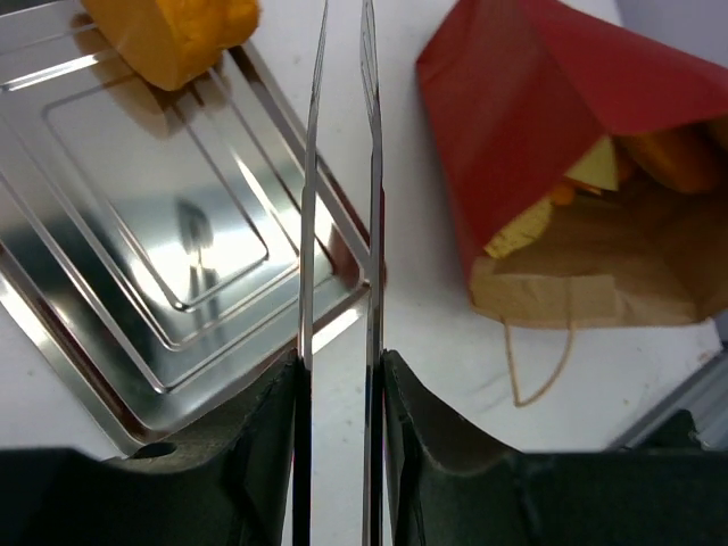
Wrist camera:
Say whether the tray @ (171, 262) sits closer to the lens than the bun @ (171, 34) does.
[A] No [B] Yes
A
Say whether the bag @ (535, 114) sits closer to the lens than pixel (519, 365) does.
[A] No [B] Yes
B
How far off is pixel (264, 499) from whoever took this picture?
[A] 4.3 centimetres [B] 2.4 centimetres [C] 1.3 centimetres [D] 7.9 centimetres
D
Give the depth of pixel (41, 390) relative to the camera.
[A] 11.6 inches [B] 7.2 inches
A
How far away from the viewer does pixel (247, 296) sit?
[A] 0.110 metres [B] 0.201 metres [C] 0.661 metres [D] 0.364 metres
D
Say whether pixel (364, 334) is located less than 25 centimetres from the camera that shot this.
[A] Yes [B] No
B
